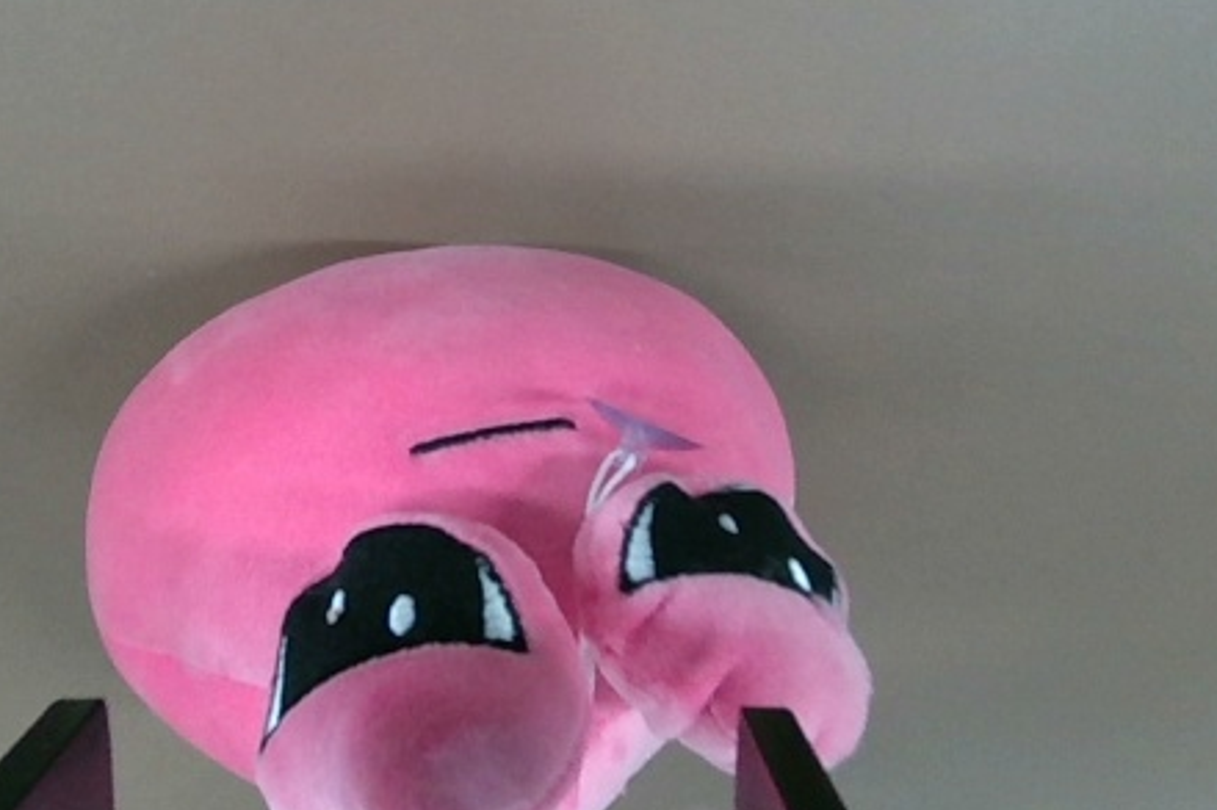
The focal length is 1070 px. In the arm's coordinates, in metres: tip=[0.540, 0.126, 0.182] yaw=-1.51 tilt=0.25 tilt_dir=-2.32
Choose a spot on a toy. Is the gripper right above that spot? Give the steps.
Toy: pixel (449, 540)
Going straight down, the gripper lands at: (437, 733)
Offset right in the picture ≈ 0.006 m
Offset up in the picture ≈ 0.021 m
Picture right, in the arm's axes = (cos(yaw), sin(yaw)) = (cos(-1.51), sin(-1.51)) = (0.061, -0.998)
Picture up, in the arm's axes = (-sin(yaw), cos(yaw)) = (0.998, 0.061)
Move = offset right × picture right + offset up × picture up = 0.006 × (0.061, -0.998) + 0.021 × (0.998, 0.061) = (0.021, -0.005) m
Target = tip + move = (0.540, 0.126) + (0.021, -0.005) = (0.561, 0.121) m
Length of the move = √(0.021² + (-0.005)²) = 0.022 m
Lined up (within 0.02 m)? 0.022 ≥ 0.02, so no
